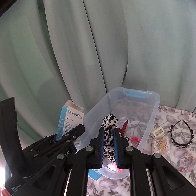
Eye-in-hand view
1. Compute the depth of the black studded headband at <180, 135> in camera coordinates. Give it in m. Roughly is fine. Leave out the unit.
0.25
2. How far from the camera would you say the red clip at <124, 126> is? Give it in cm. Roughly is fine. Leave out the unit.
37
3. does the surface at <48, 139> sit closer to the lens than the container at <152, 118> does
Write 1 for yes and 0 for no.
1
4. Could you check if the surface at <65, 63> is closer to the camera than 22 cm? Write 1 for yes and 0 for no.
0
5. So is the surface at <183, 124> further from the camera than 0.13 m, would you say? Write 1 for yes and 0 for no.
1
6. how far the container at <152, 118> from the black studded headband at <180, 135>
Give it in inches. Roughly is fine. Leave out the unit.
9
